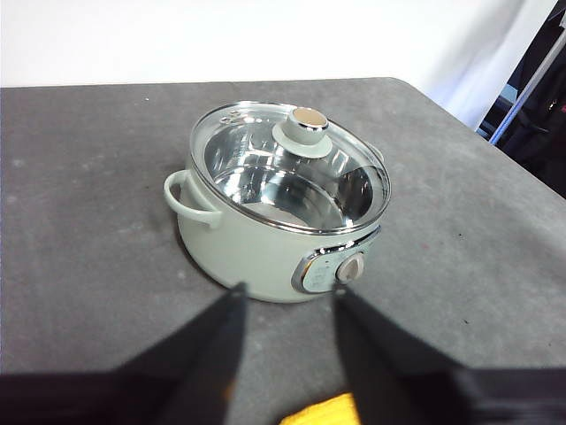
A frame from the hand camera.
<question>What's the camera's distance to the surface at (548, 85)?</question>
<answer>153.2 cm</answer>
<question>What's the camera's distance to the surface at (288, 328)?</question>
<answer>46.0 cm</answer>
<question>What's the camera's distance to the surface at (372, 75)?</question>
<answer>111.5 cm</answer>
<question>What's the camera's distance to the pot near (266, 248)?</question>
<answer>39.6 cm</answer>
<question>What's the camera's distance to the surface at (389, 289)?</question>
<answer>54.4 cm</answer>
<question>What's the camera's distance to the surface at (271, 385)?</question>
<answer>40.7 cm</answer>
